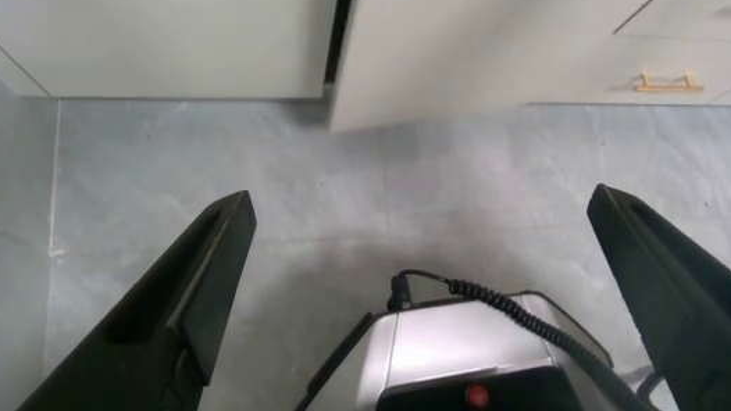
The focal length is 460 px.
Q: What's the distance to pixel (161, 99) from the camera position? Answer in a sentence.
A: Along the camera's viewing axis, pixel (161, 99) is 0.767 m out.
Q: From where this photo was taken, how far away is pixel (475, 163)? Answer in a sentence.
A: From where the picture was taken, pixel (475, 163) is about 0.924 m away.
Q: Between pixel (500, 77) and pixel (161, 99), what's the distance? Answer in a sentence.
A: The distance from pixel (500, 77) to pixel (161, 99) is 0.567 m.
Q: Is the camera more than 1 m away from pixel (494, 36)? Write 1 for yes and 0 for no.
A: 0
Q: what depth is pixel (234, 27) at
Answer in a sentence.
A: Pixel (234, 27) appears at a camera distance of 0.597 m.
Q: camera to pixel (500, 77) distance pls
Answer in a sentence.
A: The distance from the camera to pixel (500, 77) is 0.780 m.
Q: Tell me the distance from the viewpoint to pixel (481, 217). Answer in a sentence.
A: The camera's distance to pixel (481, 217) comes out to 0.893 m.
